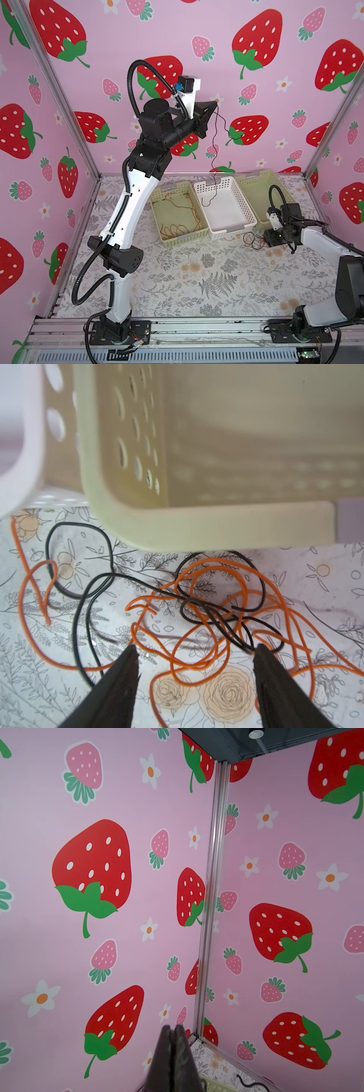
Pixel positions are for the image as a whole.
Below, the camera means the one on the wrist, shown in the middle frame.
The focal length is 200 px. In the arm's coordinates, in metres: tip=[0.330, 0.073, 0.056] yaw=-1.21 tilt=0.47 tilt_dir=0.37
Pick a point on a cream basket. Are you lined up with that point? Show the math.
Cream basket: pixel (192, 458)
Going straight down, the gripper lands at: (194, 620)
Error right in the image ≈ -0.002 m
Error up in the image ≈ 0.100 m
Image right, in the arm's axes = (cos(yaw), sin(yaw)) = (cos(-1.21), sin(-1.21)) = (0.353, -0.936)
Image up, in the arm's axes = (-sin(yaw), cos(yaw)) = (0.936, 0.353)
Move = error right × image right + error up × image up = -0.002 × (0.353, -0.936) + 0.100 × (0.936, 0.353) = (0.093, 0.037) m
Goal = tip + move = (0.330, 0.073) + (0.093, 0.037) = (0.423, 0.110) m
Distance to move = √(0.093² + 0.037²) = 0.100 m
Lined up (within 0.02 m)? 0.100 ≥ 0.02, so no
